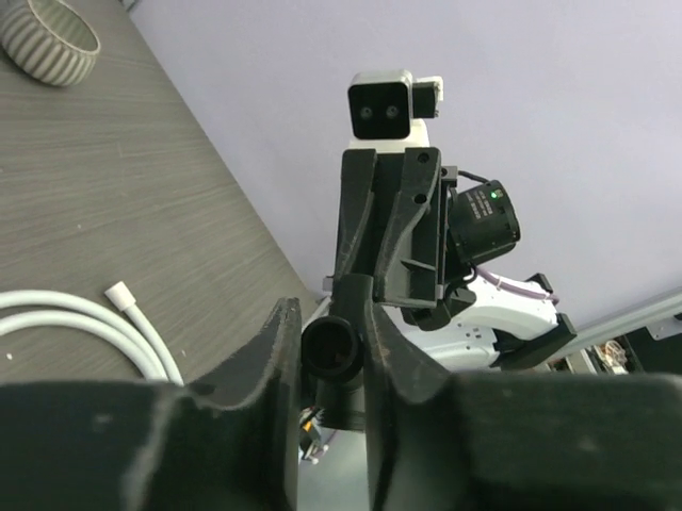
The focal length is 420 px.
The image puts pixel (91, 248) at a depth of 48 cm.
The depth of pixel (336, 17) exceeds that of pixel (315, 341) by 59 cm.
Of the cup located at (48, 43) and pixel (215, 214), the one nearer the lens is the cup located at (48, 43).
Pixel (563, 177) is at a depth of 70 cm.
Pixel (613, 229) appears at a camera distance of 70 cm.
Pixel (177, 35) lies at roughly 82 cm from the camera.
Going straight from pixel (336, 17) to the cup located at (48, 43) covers 45 cm.
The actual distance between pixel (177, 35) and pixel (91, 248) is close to 55 cm.
